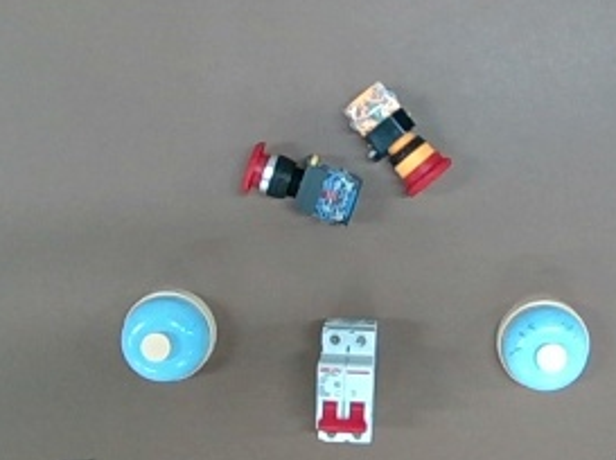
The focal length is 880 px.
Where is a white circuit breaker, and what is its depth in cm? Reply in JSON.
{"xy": [348, 339], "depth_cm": 58.2}
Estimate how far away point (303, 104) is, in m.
0.615
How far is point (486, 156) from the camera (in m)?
0.618
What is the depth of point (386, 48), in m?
0.613
